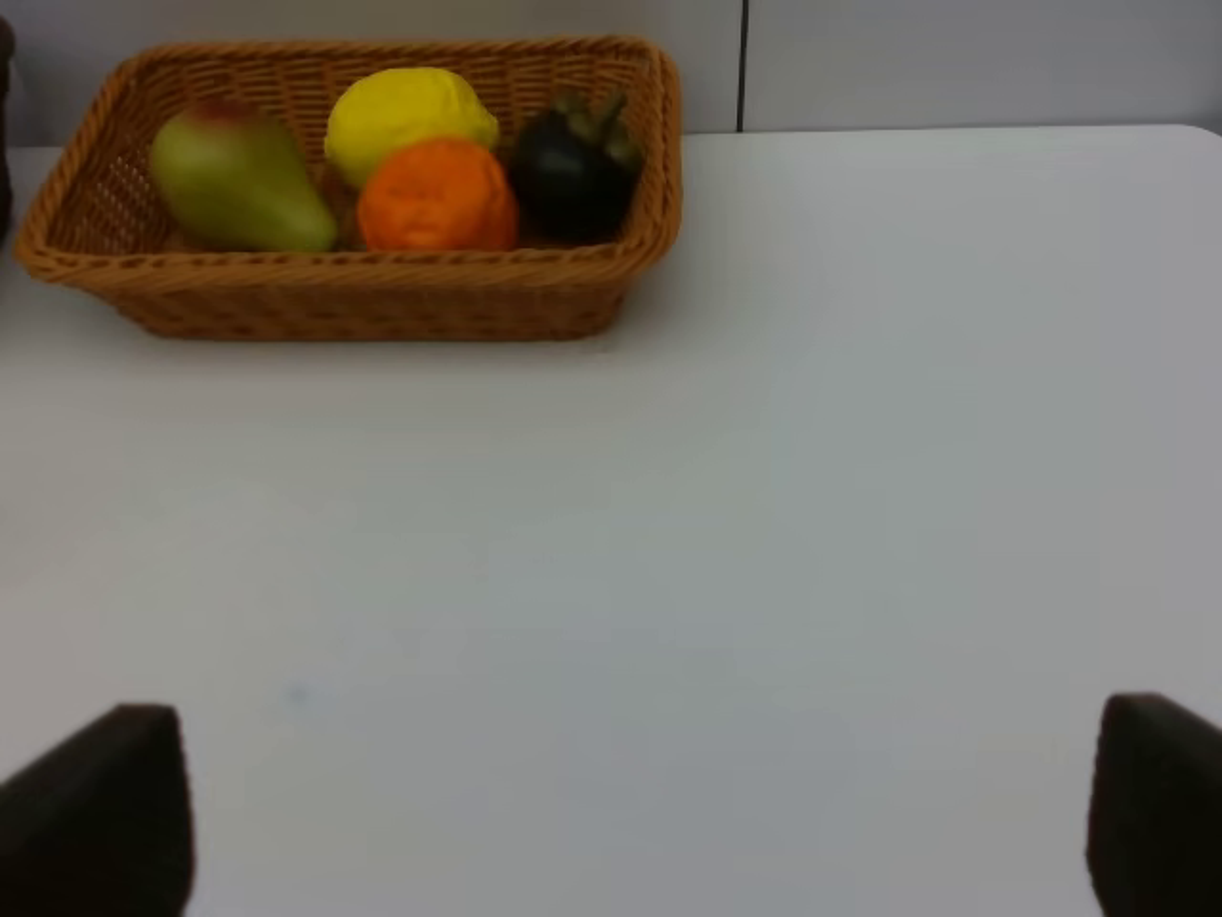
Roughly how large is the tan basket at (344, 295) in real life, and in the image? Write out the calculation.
Actual size ~ 29.4 cm
Edge pixels: (42, 189), (680, 189)
Size in pixels = 680 - 42 = 638 px
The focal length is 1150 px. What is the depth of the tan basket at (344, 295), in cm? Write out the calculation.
Distance from the camera = focal length * actual size / size in pixels = 1150 * 29.4 / 638 = 53.0 cm
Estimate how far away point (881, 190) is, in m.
0.630
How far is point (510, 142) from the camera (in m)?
0.638
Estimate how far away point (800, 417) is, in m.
0.521
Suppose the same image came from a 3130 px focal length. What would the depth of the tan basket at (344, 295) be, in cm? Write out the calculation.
Distance from the camera = focal length * actual size / size in pixels = 3130 * 29.4 / 638 = 144.2 cm
